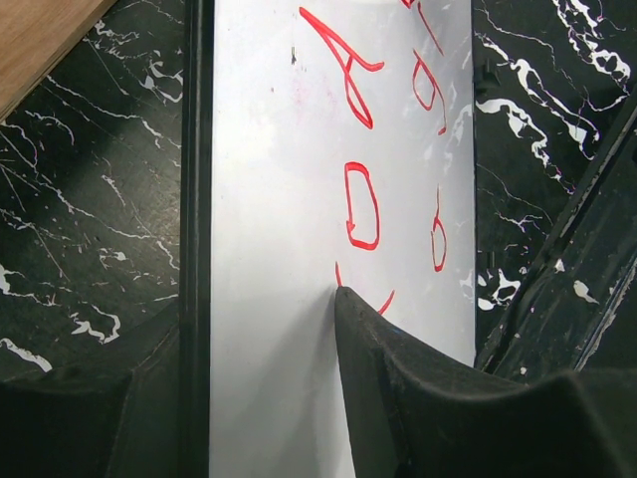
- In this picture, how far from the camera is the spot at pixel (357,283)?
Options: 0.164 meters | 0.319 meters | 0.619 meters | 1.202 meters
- 0.164 meters
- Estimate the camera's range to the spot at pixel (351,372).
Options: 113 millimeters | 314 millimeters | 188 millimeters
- 113 millimeters
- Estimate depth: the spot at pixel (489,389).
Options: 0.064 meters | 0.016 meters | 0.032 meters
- 0.064 meters
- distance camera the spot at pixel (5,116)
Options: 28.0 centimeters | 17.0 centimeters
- 28.0 centimeters
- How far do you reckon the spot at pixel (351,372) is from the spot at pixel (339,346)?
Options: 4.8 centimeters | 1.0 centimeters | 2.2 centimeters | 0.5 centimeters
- 2.2 centimeters
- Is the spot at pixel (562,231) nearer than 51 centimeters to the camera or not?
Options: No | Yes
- Yes
